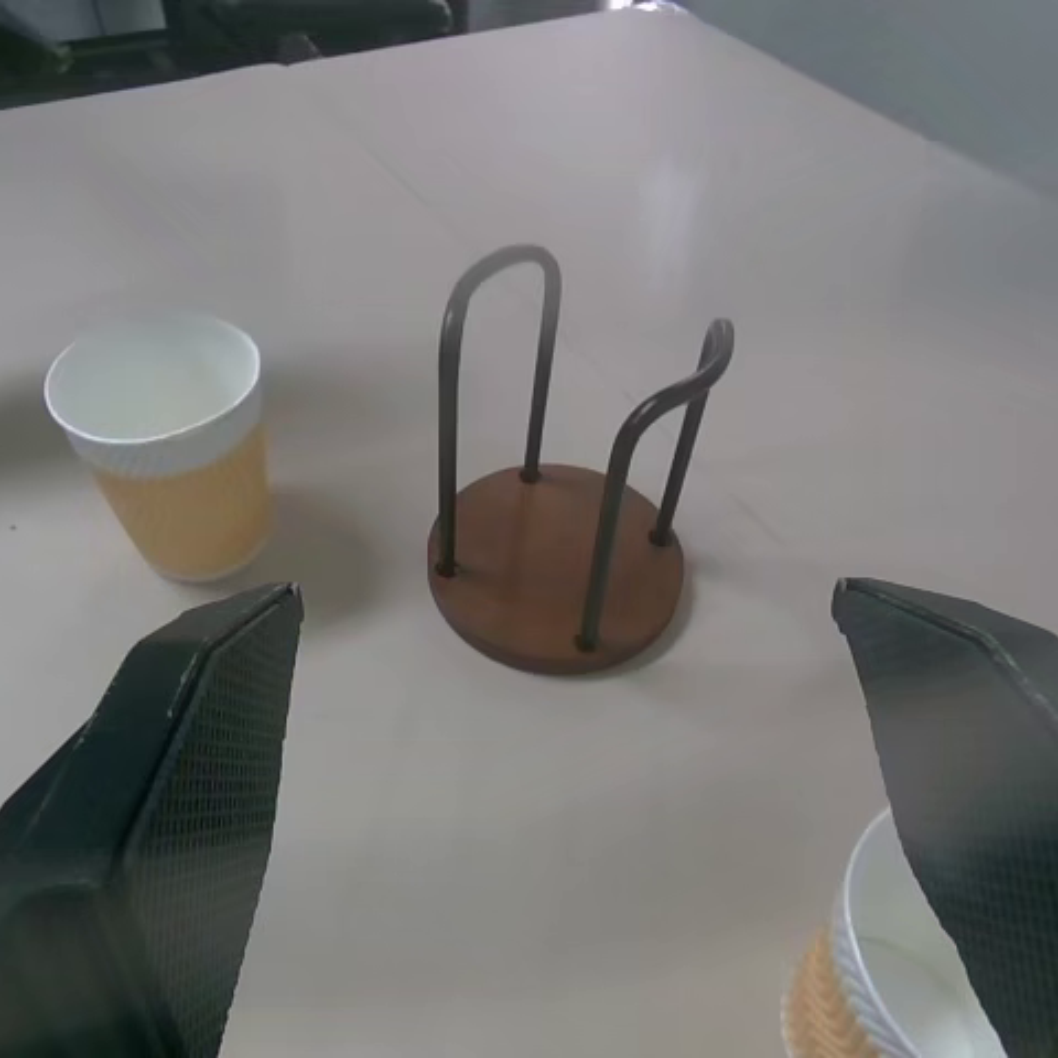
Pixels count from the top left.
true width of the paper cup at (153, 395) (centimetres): 6.2
